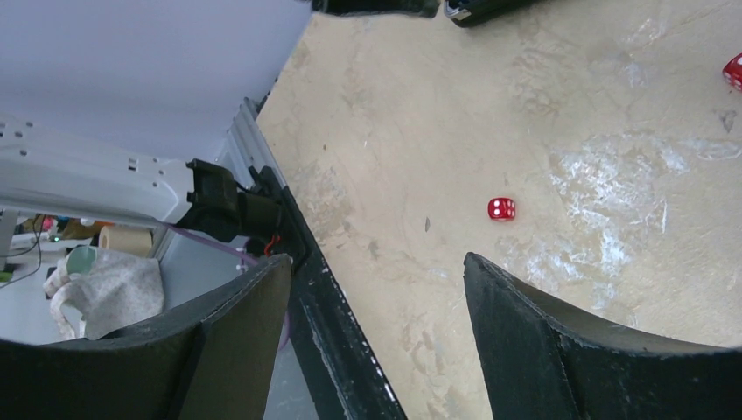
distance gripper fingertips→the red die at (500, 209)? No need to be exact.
0.20 meters
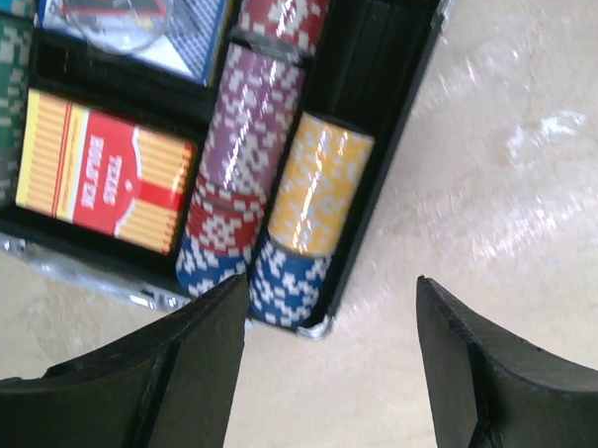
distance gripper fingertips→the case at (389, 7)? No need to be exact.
0.15 meters
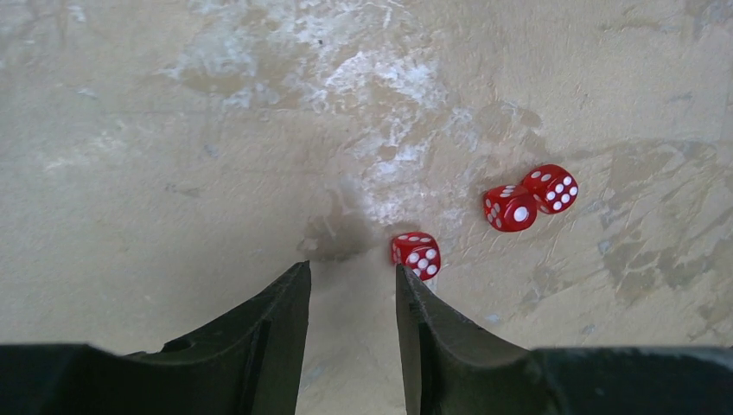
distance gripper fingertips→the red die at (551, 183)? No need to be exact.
0.10 meters
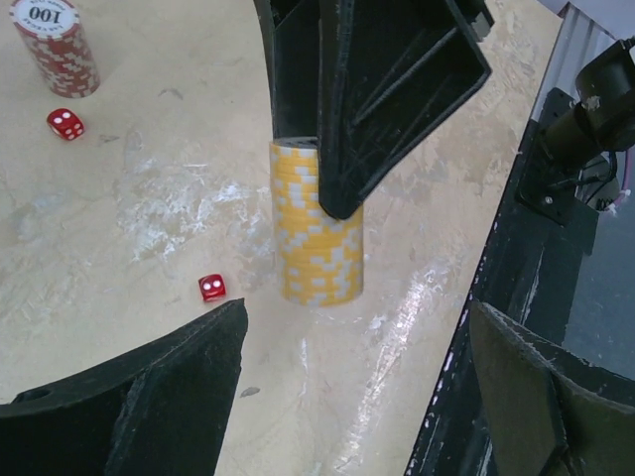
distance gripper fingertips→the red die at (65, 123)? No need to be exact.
0.32 meters
